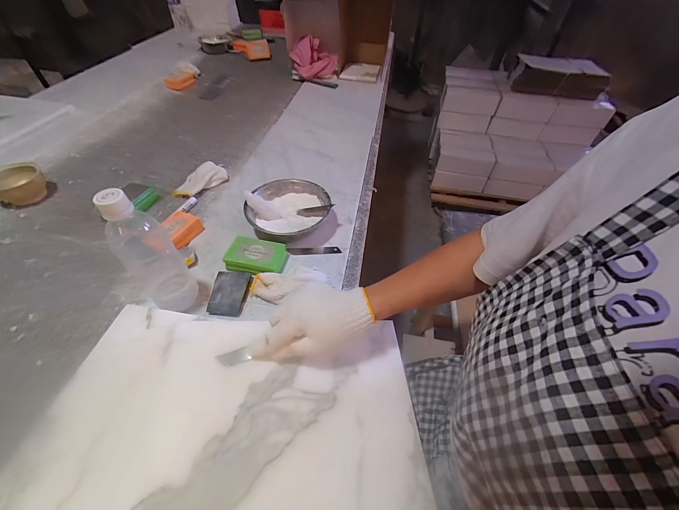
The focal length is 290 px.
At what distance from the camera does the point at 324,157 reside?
748 millimetres

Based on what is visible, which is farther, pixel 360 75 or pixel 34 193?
pixel 360 75

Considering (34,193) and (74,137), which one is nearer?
(34,193)

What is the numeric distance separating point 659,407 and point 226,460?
346 mm

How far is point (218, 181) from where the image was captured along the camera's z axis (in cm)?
67.5

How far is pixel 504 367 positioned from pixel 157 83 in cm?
129.1

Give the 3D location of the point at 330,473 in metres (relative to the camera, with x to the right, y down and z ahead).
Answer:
(-0.010, 0.237, 0.314)

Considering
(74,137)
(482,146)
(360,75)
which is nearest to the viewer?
(74,137)

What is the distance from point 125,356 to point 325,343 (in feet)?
0.90

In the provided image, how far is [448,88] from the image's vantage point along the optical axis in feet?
5.89

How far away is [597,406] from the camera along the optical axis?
15.6 centimetres

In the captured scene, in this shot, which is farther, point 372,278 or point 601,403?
point 372,278

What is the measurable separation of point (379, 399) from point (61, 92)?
140.6 cm

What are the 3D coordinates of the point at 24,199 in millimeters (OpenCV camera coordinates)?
(-663, -117, 609)

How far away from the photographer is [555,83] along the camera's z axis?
161.9 centimetres

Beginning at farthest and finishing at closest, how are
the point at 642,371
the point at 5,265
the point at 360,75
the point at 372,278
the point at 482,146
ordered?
the point at 482,146 > the point at 372,278 > the point at 360,75 > the point at 5,265 > the point at 642,371

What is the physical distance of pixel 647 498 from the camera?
0.423ft

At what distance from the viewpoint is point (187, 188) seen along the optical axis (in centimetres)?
64.8

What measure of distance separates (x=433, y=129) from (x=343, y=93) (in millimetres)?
1235

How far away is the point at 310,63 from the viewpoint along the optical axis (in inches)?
42.68

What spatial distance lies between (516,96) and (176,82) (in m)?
1.79

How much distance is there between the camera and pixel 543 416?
0.561 feet

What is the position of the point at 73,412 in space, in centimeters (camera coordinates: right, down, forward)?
(-31.5, 18.6, 34.2)
